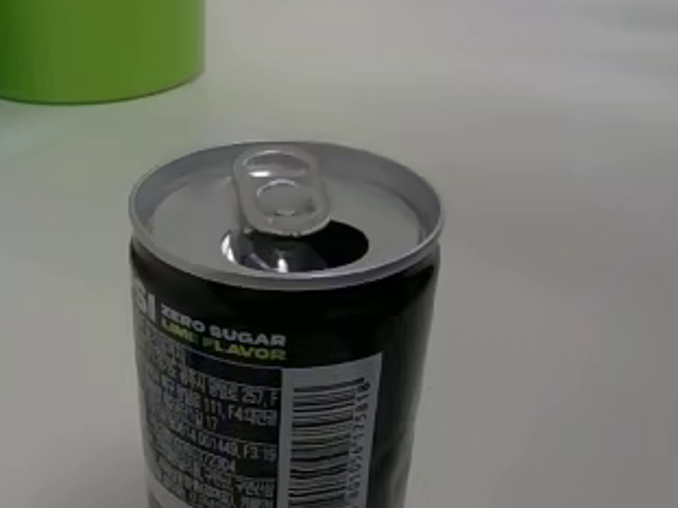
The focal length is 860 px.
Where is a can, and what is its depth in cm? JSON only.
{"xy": [282, 332], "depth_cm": 12.6}
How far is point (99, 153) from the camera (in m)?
0.429
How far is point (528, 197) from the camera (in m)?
0.387
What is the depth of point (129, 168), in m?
0.411
